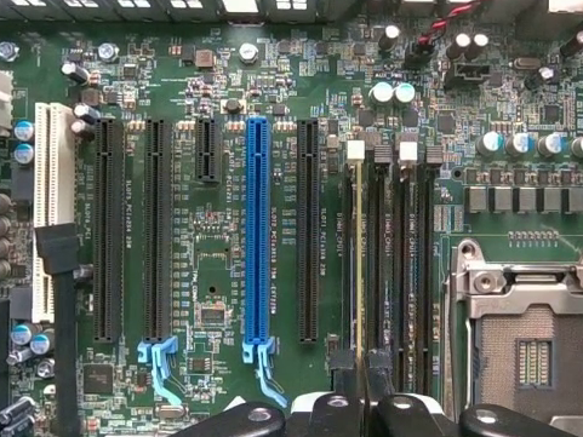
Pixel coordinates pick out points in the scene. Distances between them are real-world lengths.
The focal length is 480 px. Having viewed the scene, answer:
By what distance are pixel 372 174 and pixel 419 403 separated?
0.335ft

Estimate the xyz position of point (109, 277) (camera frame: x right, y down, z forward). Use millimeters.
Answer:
(-73, 24, 197)

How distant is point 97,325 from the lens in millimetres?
196

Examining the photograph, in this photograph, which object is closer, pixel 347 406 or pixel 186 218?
pixel 347 406

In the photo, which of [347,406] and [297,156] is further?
[297,156]

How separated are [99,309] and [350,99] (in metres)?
0.132

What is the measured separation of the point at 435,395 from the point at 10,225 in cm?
18.9

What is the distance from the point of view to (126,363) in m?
0.204

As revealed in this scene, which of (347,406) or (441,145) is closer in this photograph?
(347,406)

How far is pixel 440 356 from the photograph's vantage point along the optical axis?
0.195m

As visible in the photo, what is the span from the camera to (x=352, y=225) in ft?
0.640

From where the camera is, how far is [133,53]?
202mm

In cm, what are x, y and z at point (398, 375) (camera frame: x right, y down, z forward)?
(4.4, 6.5, 19.4)

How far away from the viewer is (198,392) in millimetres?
202

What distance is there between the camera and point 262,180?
191 millimetres

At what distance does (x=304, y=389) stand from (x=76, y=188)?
0.414 ft

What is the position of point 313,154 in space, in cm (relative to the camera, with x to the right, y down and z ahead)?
(0.9, -2.6, 19.0)

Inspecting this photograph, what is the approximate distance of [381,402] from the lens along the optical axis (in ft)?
0.376

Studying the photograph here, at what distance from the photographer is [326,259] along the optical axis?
19.8 centimetres

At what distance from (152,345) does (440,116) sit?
0.149m

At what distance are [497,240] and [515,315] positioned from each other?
0.104ft
